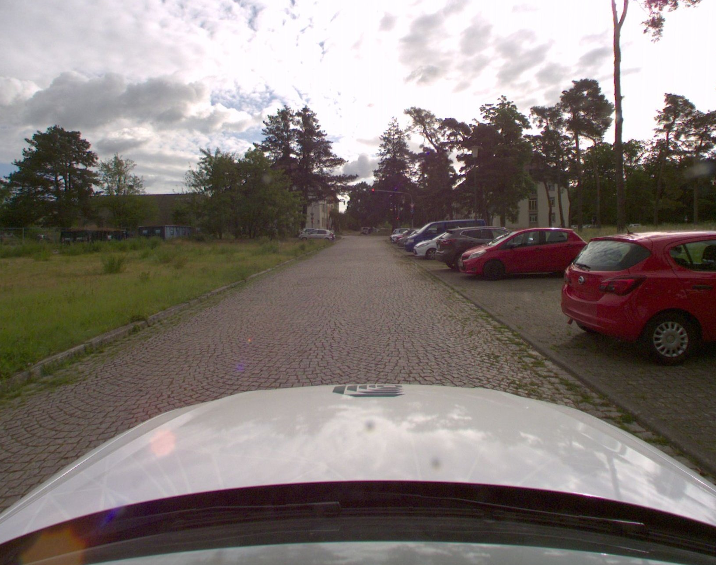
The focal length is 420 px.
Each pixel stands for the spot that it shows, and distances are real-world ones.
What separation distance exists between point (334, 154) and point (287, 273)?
57.2 m

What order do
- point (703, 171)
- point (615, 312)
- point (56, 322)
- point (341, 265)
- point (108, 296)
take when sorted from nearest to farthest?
1. point (615, 312)
2. point (56, 322)
3. point (108, 296)
4. point (341, 265)
5. point (703, 171)

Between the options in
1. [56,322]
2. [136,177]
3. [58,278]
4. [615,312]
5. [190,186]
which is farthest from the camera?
[136,177]

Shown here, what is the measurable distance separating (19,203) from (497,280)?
75760 mm

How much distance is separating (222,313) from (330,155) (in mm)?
60525

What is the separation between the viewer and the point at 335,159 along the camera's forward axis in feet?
224

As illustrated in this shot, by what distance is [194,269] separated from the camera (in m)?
17.2

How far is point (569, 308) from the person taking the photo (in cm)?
582

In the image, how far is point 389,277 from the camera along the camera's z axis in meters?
13.4

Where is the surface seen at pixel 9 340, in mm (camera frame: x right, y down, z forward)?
(-4351, 691, 5492)

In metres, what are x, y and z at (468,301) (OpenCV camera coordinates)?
(2.39, 0.38, 9.24)

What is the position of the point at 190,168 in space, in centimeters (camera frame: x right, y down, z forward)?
(-1824, -1236, 4524)

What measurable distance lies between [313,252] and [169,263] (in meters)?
11.2

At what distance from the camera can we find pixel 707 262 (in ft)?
17.0

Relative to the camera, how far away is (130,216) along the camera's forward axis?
2770 inches

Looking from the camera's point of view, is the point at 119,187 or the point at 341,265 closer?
the point at 341,265

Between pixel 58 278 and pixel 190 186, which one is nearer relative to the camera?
pixel 58 278

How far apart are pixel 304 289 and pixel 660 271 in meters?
7.87

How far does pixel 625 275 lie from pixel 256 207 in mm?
40821

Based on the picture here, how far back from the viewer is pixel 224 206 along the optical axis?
42.4 meters

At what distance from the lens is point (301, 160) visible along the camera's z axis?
2404 inches

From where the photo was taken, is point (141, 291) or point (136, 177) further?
point (136, 177)

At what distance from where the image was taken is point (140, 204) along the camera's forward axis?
243 ft
